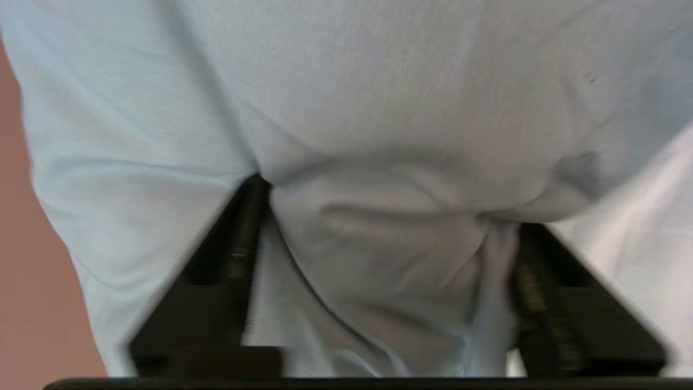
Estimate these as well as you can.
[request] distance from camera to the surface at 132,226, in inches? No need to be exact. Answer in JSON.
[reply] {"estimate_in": 5}
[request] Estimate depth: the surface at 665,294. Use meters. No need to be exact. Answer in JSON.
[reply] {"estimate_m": 0.15}
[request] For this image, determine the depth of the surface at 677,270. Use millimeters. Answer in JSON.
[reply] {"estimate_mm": 146}
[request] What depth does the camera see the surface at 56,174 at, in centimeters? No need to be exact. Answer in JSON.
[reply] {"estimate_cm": 13}
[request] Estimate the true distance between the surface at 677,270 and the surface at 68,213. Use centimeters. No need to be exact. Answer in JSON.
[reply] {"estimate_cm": 25}
